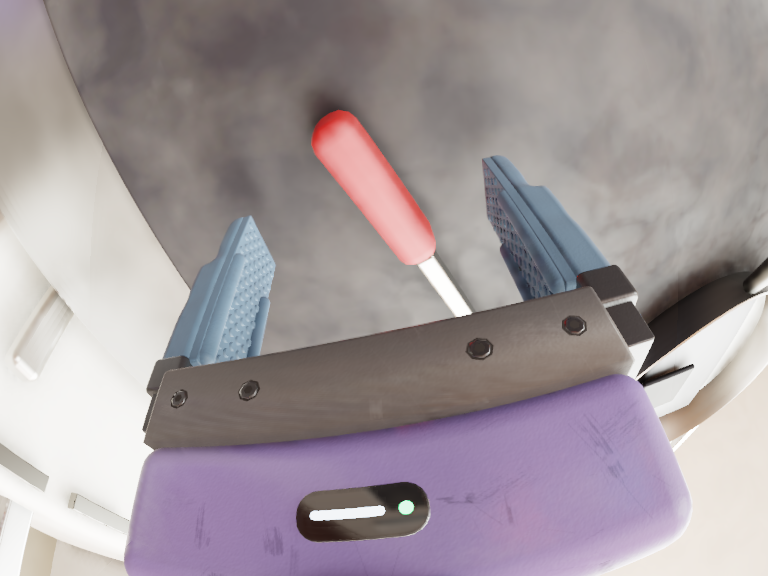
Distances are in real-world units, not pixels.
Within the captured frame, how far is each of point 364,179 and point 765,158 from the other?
27.8cm

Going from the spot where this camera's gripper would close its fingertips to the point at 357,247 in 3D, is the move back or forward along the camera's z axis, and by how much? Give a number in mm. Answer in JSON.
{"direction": "forward", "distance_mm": 39}

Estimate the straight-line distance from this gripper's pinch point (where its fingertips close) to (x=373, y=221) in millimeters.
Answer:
9

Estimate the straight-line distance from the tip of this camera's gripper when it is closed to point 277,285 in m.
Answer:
0.080

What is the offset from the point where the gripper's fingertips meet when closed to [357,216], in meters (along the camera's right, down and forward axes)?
(-0.007, -0.004, 0.027)

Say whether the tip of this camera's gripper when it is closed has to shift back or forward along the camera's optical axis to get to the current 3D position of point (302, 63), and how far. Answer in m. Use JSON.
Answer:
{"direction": "back", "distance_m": 0.023}

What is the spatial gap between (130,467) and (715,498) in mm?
3015

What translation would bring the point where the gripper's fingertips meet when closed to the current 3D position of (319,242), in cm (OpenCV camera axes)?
(-2.7, 0.8, 3.6)

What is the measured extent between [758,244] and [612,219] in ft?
0.621

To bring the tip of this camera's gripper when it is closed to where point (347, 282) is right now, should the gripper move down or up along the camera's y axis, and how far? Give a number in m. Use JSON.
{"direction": "down", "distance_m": 0.028}

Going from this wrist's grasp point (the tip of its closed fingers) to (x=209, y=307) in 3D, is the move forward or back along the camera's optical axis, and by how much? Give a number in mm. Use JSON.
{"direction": "back", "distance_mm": 44}

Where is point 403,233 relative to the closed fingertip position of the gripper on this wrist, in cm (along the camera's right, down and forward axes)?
(1.4, 0.7, 1.2)

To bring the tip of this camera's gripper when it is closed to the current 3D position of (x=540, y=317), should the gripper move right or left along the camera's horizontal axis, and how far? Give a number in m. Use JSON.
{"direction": "right", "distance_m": 0.034}

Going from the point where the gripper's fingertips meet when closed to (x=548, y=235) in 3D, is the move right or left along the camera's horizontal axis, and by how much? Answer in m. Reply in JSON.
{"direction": "right", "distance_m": 0.050}

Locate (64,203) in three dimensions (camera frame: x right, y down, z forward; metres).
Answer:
(-0.188, -0.050, 0.160)

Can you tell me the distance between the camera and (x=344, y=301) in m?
0.214

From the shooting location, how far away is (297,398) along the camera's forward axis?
63 millimetres

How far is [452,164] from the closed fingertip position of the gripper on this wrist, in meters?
0.046

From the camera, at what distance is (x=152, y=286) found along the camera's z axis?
0.677 ft

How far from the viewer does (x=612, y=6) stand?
0.109m
